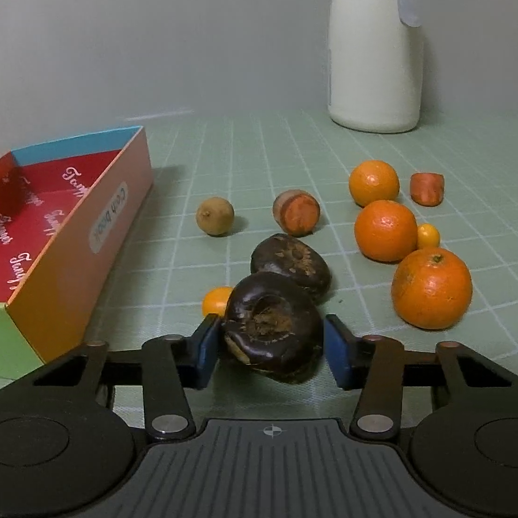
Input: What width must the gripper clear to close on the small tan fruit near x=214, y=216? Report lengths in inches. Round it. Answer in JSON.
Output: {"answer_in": 1}
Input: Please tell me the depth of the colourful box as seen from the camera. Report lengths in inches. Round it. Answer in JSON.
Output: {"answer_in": 8}
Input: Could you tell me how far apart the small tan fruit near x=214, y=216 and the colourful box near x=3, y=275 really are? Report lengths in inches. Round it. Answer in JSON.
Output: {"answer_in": 7}
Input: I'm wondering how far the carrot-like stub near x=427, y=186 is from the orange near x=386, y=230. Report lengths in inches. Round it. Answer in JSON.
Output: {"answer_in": 4}
